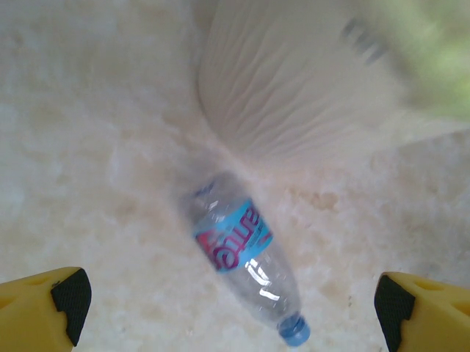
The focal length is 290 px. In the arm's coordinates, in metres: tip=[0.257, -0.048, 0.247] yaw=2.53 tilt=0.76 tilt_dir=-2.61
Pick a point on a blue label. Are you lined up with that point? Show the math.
Blue label: at (237, 238)
Going straight down, the gripper lands at: (151, 255)
Gap right in the picture ≈ 0.069 m
Gap up in the picture ≈ 0.018 m
Picture right, in the arm's axes = (cos(yaw), sin(yaw)) = (cos(2.53), sin(2.53)) = (-0.819, 0.574)
Picture up, in the arm's axes = (-sin(yaw), cos(yaw)) = (-0.574, -0.819)
Move = gap right × picture right + gap up × picture up = 0.069 × (-0.819, 0.574) + 0.018 × (-0.574, -0.819) = (-0.067, 0.025) m
Target = tip + move = (0.257, -0.048) + (-0.067, 0.025) = (0.190, -0.023) m
Length of the move = √((-0.067)² + 0.025²) = 0.072 m
Lined up (within 0.02 m)? 0.072 ≥ 0.02, so no
